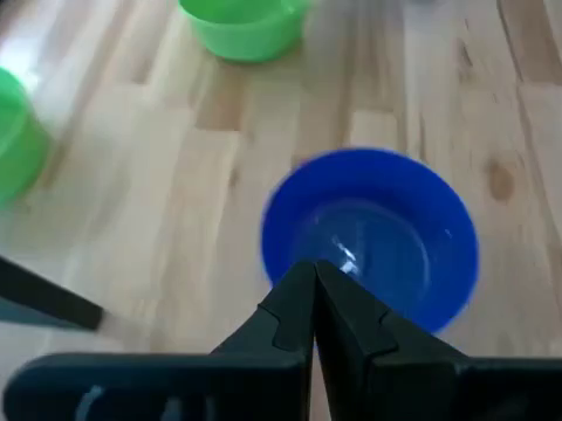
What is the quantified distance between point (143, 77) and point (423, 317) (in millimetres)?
305

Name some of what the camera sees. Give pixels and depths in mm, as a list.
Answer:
- purple bowl (368, 244): 259 mm

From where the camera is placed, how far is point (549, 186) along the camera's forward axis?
0.908 feet

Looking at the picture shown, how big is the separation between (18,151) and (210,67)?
17.1 cm

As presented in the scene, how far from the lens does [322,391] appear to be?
22.4cm

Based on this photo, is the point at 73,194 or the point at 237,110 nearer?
the point at 73,194

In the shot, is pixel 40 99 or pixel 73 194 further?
pixel 40 99

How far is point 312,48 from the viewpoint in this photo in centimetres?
35.3

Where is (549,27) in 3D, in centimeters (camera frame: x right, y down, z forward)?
(25.3, -17.2, 35.2)

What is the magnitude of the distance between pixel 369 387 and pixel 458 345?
20.3 cm

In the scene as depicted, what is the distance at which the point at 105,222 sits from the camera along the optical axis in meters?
0.282

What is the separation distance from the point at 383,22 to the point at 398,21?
15 millimetres

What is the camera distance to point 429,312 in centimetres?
22.4

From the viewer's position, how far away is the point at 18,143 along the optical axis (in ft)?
0.911

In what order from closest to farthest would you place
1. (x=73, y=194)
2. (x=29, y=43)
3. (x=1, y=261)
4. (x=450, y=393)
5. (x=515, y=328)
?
(x=450, y=393)
(x=1, y=261)
(x=515, y=328)
(x=73, y=194)
(x=29, y=43)

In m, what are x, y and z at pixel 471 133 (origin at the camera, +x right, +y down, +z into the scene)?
(0.152, -0.061, 0.301)

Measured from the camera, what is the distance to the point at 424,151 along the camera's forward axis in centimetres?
29.6

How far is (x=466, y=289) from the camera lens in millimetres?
210
